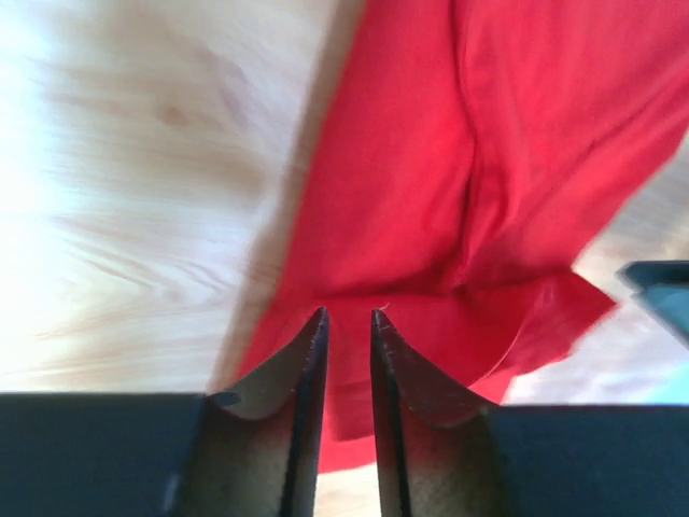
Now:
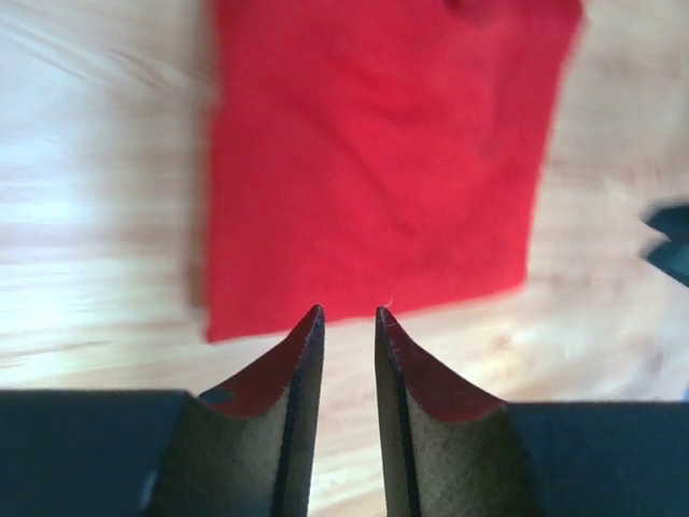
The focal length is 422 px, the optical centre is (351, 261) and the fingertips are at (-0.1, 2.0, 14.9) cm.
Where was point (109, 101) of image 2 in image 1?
[169, 300]
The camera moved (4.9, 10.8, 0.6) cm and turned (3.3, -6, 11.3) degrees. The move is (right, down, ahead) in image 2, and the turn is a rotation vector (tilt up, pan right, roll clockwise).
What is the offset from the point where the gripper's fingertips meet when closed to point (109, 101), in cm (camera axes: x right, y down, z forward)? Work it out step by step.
In image 1: (169, 300)
Lens distortion: small
Corrected for the turn = (169, 300) rotated by (-3.3, 6, -11.3) degrees = (231, 352)
Shift in y = 352 − 101 = 251 px
Pixels from centre = 352 − 261 = 91 px
Depth = (focal length × move down − pixels from centre × move ahead) / shift = (422 × 10.8 − 91 × 0.6) / 251 = (4557.6 − 54.6) / 251 = 4503 / 251 = 17.9 cm
Right of the camera ≈ -10.4 cm
Down from the camera ≈ -6.9 cm
From the fingertips = (right, down, depth) − fingertips = (-10.4, -6.9, 17.9) − (-0.1, 2.0, 14.9) = (-10.3, -8.9, 3.0) cm
Between the fingers? no
